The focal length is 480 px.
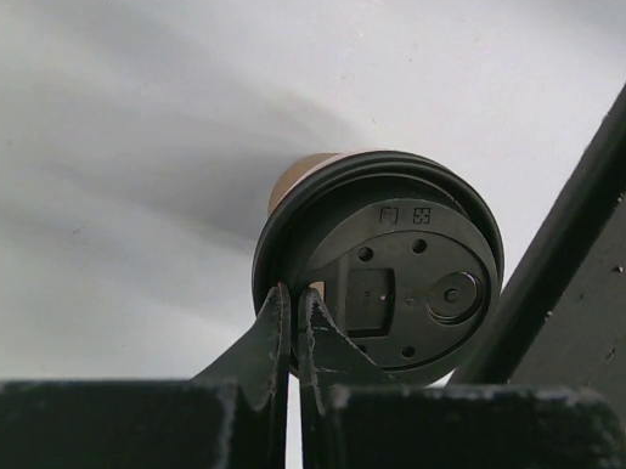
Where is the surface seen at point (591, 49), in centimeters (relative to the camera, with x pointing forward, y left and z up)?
(28.3, -16.4, 10.9)

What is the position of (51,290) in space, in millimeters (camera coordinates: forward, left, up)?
(258, 145, -31)

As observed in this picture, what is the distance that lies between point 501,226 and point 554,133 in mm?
65

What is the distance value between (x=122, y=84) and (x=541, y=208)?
0.26 m

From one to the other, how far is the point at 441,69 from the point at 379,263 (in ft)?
0.54

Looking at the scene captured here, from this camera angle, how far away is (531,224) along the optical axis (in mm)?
307

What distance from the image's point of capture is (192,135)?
251 mm

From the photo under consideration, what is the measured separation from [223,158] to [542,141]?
19.3 centimetres

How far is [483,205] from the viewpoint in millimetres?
159

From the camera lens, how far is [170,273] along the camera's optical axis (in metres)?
0.27

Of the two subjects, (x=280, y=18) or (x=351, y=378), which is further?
(x=280, y=18)

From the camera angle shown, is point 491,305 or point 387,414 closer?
point 387,414

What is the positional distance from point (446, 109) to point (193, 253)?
16.7cm

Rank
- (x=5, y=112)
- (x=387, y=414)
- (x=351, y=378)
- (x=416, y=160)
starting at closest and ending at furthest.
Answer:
(x=387, y=414) < (x=351, y=378) < (x=416, y=160) < (x=5, y=112)

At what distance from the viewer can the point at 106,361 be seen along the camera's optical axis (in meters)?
0.28

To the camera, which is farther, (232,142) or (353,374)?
(232,142)

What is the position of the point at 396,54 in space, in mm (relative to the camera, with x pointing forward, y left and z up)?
(261, -46, 98)

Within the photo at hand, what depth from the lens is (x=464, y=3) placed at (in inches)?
10.28

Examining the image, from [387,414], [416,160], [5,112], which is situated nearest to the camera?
[387,414]

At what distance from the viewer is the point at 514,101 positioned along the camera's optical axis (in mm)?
283

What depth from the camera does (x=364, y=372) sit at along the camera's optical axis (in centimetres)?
8.3

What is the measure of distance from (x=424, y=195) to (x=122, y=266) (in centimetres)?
18.5

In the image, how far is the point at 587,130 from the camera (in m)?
0.30
